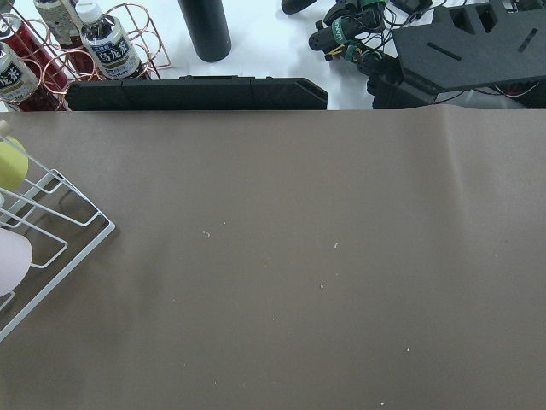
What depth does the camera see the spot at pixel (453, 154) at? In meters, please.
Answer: 0.535 m.
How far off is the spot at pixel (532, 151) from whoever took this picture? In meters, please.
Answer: 0.528 m.
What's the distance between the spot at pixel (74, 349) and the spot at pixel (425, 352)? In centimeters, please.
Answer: 41.1 cm.
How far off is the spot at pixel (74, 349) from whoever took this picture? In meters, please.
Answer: 0.477 m.
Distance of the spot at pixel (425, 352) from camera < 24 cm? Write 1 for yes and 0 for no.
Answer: 0
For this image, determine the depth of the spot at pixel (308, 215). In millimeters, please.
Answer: 518 mm.
